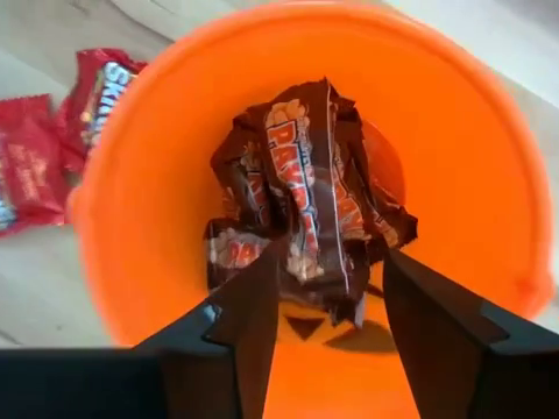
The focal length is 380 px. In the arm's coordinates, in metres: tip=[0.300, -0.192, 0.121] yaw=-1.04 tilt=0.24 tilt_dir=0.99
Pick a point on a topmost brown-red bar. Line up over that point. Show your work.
Topmost brown-red bar: pixel (324, 279)
Spot straight below the gripper: (343, 238)
Offset right in the picture ~ -0.008 m
Offset up in the picture ~ -0.019 m
Picture right, in the arm's axes = (cos(yaw), sin(yaw)) = (cos(-1.04), sin(-1.04)) = (0.506, -0.862)
Picture up, in the arm's axes = (-sin(yaw), cos(yaw)) = (0.862, 0.506)
Move = offset right * picture right + offset up * picture up = -0.008 * (0.506, -0.862) + (-0.019) * (0.862, 0.506) = (-0.020, -0.003) m
Target = tip + move = (0.300, -0.192) + (-0.020, -0.003) = (0.280, -0.195) m
Length of the move = sqrt((-0.020)**2 + (-0.003)**2) = 0.02022 m
Already lined up (within 0.02 m)? 0.02022 >= 0.02, so no
